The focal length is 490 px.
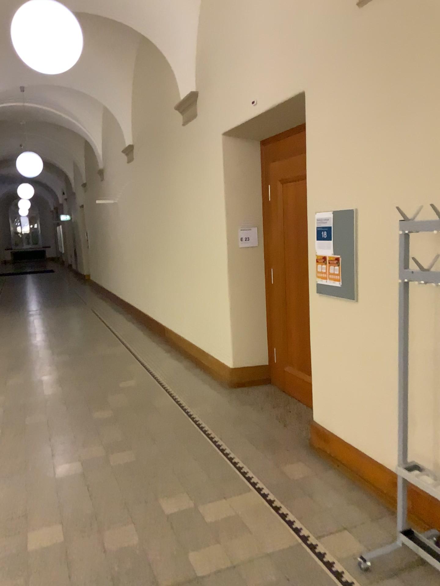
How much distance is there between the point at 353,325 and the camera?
3.22 metres

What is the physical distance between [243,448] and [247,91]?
9.98ft

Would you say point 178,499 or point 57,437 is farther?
point 57,437

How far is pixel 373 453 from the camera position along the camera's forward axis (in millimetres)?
3125

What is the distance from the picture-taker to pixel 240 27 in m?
4.43

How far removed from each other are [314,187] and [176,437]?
2314mm

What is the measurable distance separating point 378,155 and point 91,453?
119 inches

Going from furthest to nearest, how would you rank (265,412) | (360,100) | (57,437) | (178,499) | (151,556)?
1. (265,412)
2. (57,437)
3. (178,499)
4. (360,100)
5. (151,556)

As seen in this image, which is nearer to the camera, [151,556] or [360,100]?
[151,556]

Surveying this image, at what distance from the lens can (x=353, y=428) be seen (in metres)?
3.31

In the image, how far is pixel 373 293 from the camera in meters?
2.99

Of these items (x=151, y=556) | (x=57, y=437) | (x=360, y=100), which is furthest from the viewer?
(x=57, y=437)

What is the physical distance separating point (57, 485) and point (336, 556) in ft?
6.33

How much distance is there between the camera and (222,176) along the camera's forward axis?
16.1 ft

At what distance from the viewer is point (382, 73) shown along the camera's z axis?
2721mm

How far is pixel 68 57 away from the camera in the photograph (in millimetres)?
3475

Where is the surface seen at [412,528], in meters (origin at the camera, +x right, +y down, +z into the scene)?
(1.09, 1.36, 2.73)

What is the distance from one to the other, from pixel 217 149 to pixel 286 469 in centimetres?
312

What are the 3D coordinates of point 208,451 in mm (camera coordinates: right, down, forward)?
(-82, 1290, 3807)

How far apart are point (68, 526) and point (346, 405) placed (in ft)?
6.35

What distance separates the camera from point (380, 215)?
2.87m

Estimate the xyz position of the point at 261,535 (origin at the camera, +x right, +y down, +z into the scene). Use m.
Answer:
(0.24, 1.41, 2.75)
